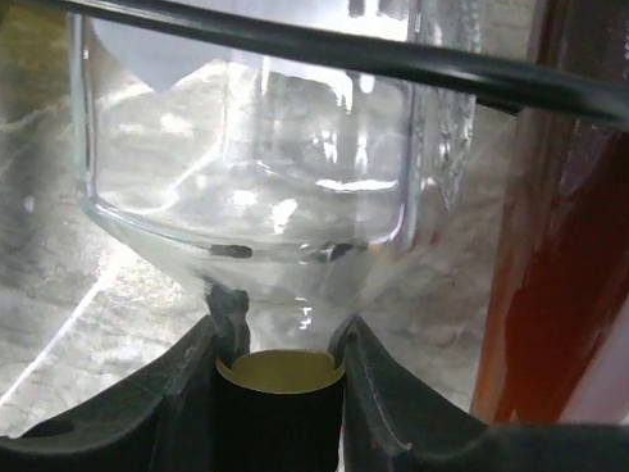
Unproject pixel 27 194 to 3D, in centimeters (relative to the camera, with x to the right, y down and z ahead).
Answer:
(-9.1, -1.3, 17.4)

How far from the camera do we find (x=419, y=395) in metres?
0.088

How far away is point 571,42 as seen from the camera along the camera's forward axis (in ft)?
0.364

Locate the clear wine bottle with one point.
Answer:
(265, 167)

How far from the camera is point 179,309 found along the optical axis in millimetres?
181

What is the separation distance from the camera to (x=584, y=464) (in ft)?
0.104

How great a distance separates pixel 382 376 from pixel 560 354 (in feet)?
0.176

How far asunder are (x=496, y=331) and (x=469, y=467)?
0.111 meters

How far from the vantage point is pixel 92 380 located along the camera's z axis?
0.622 ft

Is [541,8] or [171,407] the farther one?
[541,8]

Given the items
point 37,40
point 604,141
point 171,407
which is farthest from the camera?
point 37,40

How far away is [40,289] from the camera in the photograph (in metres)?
0.182

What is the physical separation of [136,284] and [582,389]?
132mm

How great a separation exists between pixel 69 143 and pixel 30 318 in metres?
0.062

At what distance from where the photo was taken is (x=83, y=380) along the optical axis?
19.0 cm

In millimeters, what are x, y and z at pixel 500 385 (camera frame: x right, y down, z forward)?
(46, 37, 137)

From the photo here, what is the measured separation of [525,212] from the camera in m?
0.126

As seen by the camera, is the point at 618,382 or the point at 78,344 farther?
the point at 78,344
